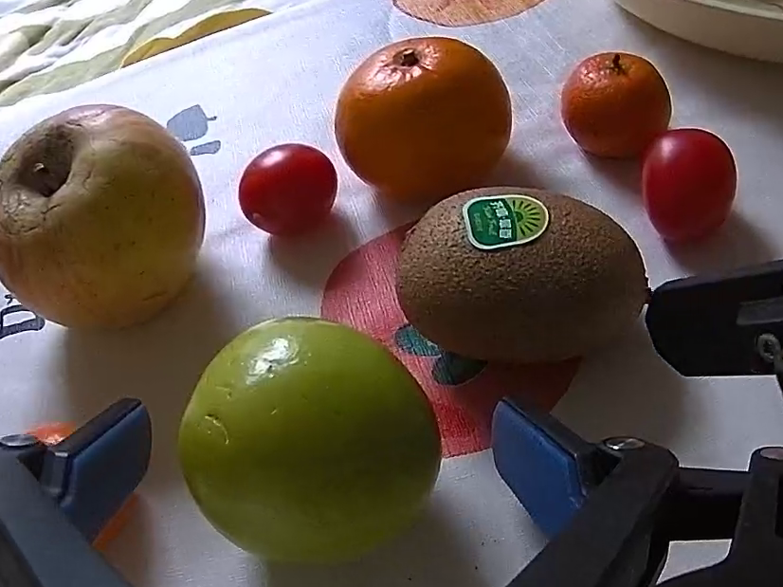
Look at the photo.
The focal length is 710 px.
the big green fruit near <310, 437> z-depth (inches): 4.8
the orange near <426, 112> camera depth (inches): 8.4
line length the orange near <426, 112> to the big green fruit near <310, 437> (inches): 4.8
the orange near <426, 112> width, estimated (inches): 2.2
